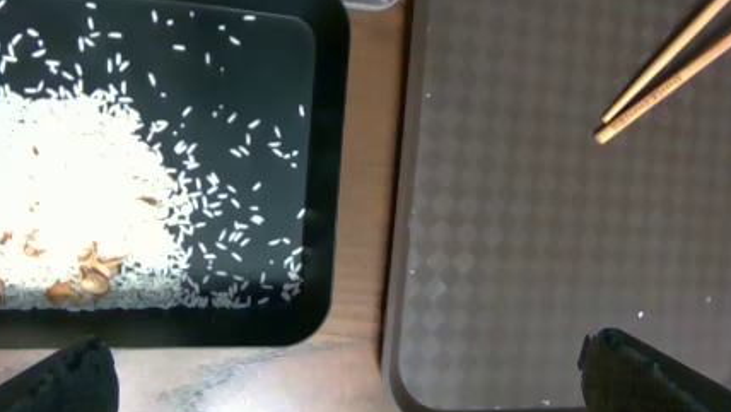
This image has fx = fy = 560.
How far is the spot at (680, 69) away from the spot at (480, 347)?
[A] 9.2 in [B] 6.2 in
[A]
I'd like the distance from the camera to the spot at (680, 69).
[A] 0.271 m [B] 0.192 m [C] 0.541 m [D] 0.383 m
[D]
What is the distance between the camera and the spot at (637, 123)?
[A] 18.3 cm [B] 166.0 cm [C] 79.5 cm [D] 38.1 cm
[D]
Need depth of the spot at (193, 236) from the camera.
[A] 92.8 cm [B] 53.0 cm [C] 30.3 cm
[C]
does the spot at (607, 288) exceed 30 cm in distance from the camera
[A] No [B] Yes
[B]
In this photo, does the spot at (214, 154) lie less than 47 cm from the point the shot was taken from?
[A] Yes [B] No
[A]
